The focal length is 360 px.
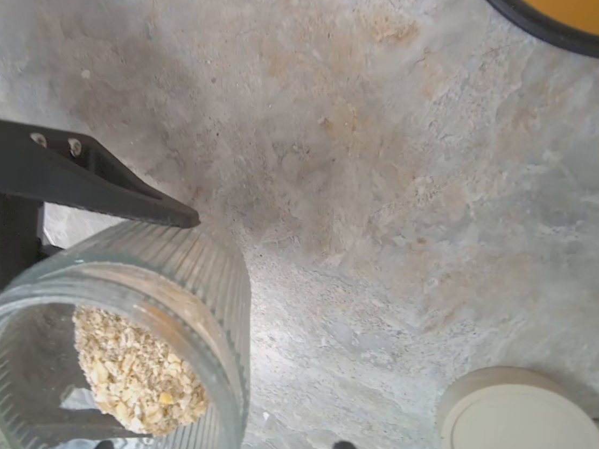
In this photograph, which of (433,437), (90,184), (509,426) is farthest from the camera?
(433,437)

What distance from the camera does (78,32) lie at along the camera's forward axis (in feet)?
0.935

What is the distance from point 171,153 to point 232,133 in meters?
0.055

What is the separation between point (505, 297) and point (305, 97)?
17.6 centimetres

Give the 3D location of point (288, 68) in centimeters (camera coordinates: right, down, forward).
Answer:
(-1.1, -10.1, 26.2)

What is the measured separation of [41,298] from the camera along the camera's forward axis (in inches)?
3.24

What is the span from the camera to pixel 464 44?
24.5 cm

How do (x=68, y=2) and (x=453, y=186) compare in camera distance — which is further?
(x=68, y=2)

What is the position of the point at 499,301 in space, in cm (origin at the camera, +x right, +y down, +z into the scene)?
(12.1, 4.7, 25.7)

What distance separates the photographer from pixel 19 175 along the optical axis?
0.115 metres

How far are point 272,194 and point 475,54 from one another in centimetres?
14.4

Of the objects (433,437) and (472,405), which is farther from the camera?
(433,437)

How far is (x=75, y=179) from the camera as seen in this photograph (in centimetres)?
12.1

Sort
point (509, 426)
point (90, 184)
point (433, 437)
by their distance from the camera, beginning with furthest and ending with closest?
point (433, 437) → point (509, 426) → point (90, 184)

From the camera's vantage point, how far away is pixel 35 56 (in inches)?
11.60

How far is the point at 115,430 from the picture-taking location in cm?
11.2

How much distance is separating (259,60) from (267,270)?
143 mm

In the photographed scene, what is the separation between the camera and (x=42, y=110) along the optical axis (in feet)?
0.982

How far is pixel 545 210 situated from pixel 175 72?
26.0 centimetres

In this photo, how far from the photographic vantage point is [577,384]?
0.256m

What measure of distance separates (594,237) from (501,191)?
5.2 cm

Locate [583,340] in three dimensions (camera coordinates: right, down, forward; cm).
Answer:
(16.4, 6.6, 25.2)
